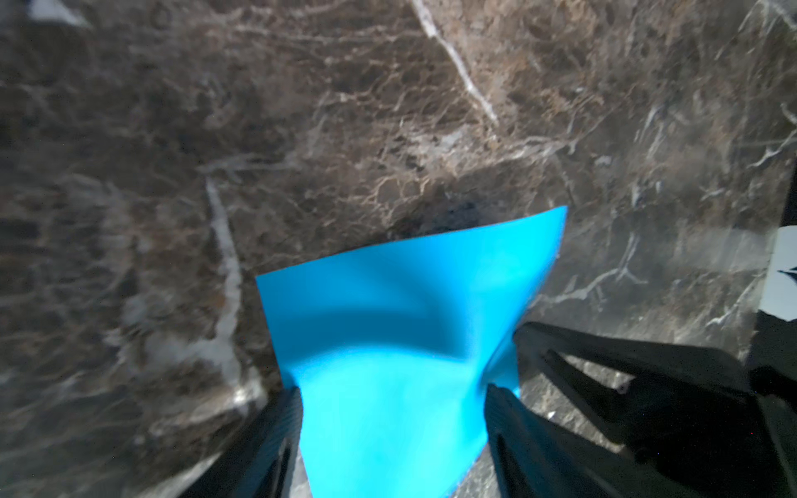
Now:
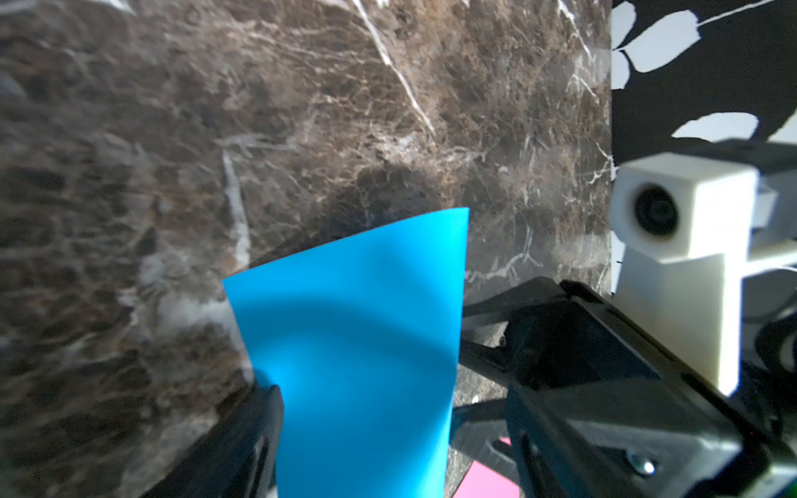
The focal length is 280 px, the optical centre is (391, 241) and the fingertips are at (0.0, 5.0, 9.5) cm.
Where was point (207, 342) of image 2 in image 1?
[197, 378]
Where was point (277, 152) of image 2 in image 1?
[273, 173]
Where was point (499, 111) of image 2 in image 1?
[608, 78]
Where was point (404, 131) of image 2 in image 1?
[451, 126]
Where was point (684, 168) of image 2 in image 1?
out of view
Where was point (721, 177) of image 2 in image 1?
out of view
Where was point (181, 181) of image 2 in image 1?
[160, 217]
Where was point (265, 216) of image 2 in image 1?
[259, 248]
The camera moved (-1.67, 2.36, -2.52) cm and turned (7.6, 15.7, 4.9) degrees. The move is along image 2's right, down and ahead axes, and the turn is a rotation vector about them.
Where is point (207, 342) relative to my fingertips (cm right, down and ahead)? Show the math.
Match in image 1: (197, 378)
Lens distortion: small
Corrected for the turn = (197, 378) rotated by (-7.6, -15.7, -4.9) degrees = (42, 507)
Parallax in x = 42 - 207 = -165 px
Pixels from centre = 42 - 391 = -349 px
Depth = (focal length * move right - pixels from centre * move ahead) / parallax = (280 * (-1.67) - (-349) * (-2.52)) / (-165) = (-467.6 - 879.48) / (-165) = -1347.08 / (-165) = 8.2 cm
Right of the camera: about -5.4 cm
Down from the camera: about 2.8 cm
Offset = (right, down, depth) - fingertips = (-5.4, 2.8, 8.2) - (0.0, 5.0, 9.5) = (-5.4, -2.2, -1.3) cm
Between the fingers? no
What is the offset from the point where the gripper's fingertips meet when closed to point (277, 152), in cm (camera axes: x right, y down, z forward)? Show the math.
Match in image 1: (273, 173)
Lens distortion: small
Corrected for the turn = (273, 173) rotated by (-7.6, -15.7, -4.9) degrees = (167, 218)
Parallax in x = 167 - 277 = -110 px
Pixels from centre = 167 - 391 = -224 px
Depth = (focal length * move right - pixels from centre * move ahead) / parallax = (280 * (-1.67) - (-224) * (-2.52)) / (-110) = (-467.6 - 564.48) / (-110) = -1032.08 / (-110) = 9.4 cm
Right of the camera: about -3.8 cm
Down from the camera: about -2.8 cm
Offset = (right, down, depth) - fingertips = (-3.8, -2.8, 9.4) - (0.0, 5.0, 9.5) = (-3.8, -7.8, -0.1) cm
Between the fingers? no
